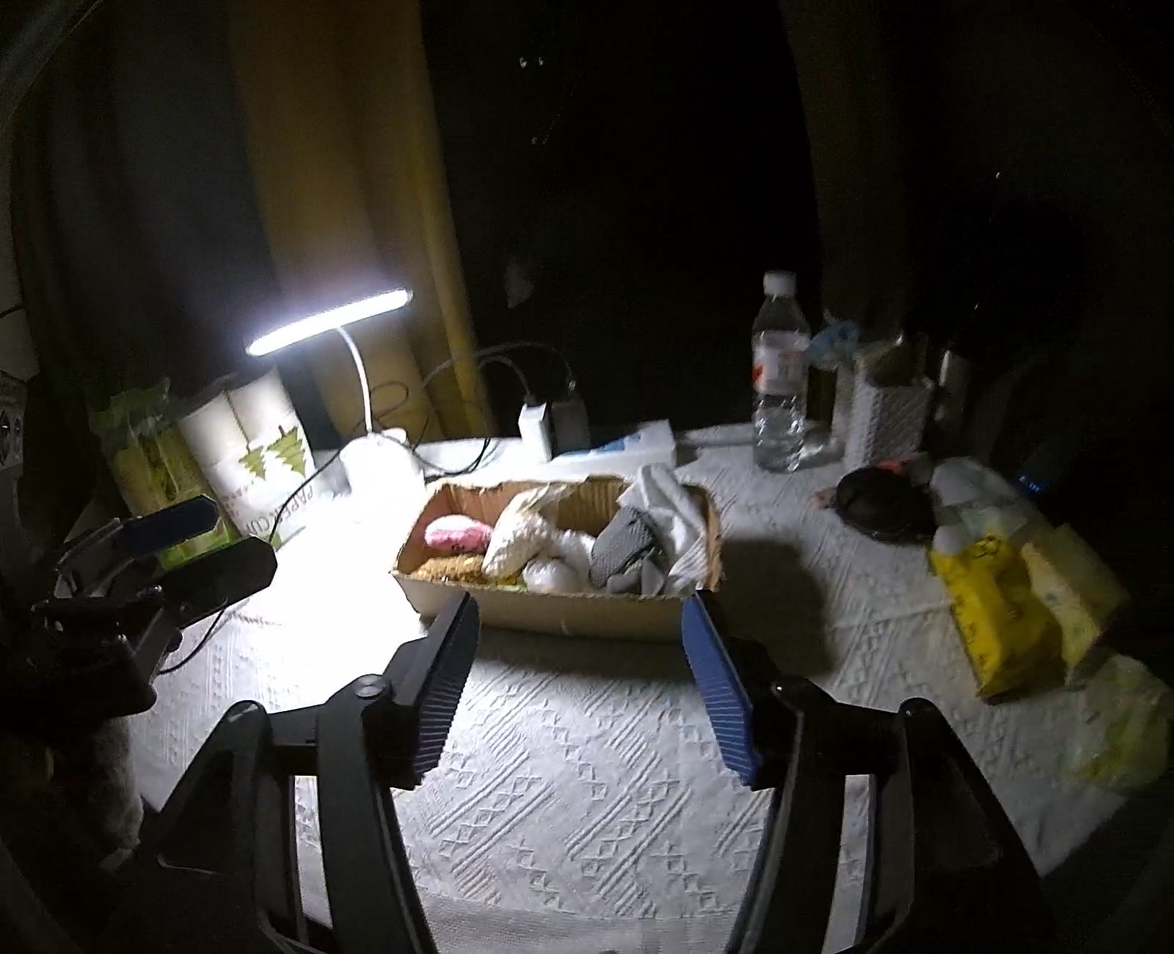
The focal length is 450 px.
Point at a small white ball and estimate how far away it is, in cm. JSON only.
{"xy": [549, 574], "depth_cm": 35.1}
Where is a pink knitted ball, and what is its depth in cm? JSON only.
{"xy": [456, 536], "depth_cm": 37.9}
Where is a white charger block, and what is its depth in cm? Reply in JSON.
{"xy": [536, 425], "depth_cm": 50.4}
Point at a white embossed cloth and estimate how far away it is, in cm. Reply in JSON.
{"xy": [588, 792], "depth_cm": 24.8}
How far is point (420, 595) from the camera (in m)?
0.355
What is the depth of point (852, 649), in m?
0.297
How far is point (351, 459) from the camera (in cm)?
51.0
